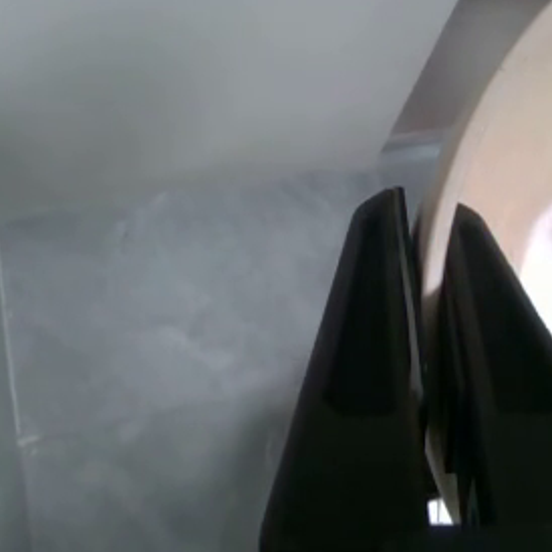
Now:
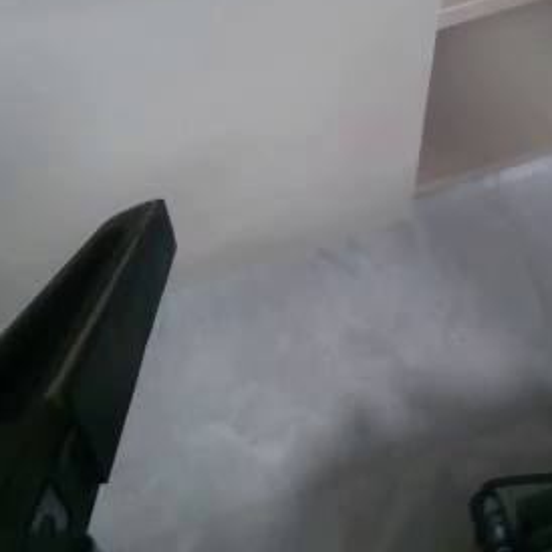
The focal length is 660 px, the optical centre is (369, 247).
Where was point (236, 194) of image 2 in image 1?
[252, 105]
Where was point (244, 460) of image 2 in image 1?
[193, 363]
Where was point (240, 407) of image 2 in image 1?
[194, 315]
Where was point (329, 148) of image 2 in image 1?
[344, 77]
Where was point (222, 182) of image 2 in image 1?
[248, 90]
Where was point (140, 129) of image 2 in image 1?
[218, 21]
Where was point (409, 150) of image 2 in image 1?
[400, 95]
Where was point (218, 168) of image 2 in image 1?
[254, 74]
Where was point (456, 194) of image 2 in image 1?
[410, 155]
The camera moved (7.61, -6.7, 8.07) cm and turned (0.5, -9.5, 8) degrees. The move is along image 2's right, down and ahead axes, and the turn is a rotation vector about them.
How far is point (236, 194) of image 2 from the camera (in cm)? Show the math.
Match in image 1: (252, 105)
Lens distortion: small
With the camera's turn undone = (252, 105) rotated by (-0.5, 9.5, -8) degrees = (345, 123)
Shift in x = 345 − 236 = 109 px
Pixels from centre = 345 − 369 = -24 px
Depth = (focal length × move right − pixels from centre × move ahead) ÷ shift = (660 × 7.61 − (-24) × 8.07) ÷ 109 = (5022.6 − (-193.68)) ÷ 109 = 5216.28 ÷ 109 = 47.9 cm
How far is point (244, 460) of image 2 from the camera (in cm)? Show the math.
Match in image 1: (193, 363)
Lens distortion: small
With the camera's turn undone = (193, 363) rotated by (-0.5, 9.5, -8) degrees = (323, 381)
Shift in x = 323 − 244 = 79 px
Pixels from centre = 323 − 369 = -46 px
Depth = (focal length × move right − pixels from centre × move ahead) ÷ shift = (660 × 7.61 − (-46) × 8.07) ÷ 79 = (5022.6 − (-371.22)) ÷ 79 = 5393.82 ÷ 79 = 68.3 cm
